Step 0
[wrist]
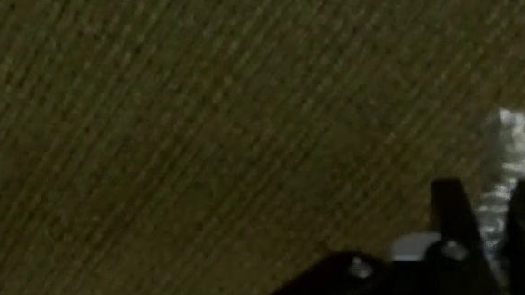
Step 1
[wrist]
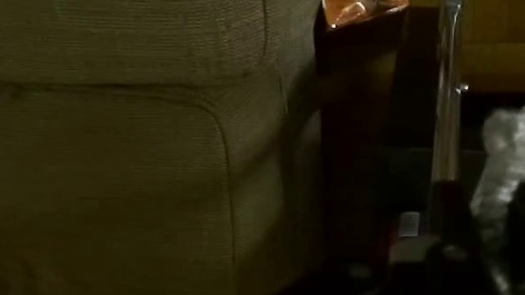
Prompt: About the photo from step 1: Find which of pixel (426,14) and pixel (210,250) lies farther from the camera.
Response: pixel (426,14)

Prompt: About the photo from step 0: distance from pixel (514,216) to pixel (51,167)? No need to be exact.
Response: ~13 cm

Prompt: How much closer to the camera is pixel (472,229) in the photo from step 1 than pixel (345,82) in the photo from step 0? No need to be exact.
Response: 5 cm

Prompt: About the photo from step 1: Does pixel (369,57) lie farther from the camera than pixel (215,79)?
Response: yep

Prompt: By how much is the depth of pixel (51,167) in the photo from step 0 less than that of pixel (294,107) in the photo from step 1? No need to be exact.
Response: 60 cm

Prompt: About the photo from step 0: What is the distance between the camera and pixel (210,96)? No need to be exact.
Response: ~19 cm

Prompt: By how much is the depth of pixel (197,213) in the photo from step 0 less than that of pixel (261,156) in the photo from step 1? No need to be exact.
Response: 49 cm

